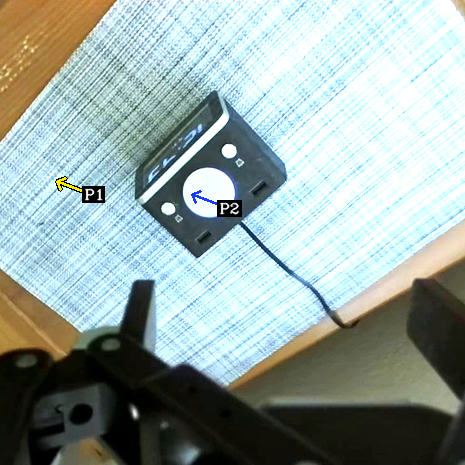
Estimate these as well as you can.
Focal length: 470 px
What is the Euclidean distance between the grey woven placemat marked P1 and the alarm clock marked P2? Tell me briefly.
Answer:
roughly 0.145 m
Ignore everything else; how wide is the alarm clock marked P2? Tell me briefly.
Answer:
It measures about 0.100 m.
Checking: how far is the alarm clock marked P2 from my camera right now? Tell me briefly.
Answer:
I'd estimate 0.356 m.
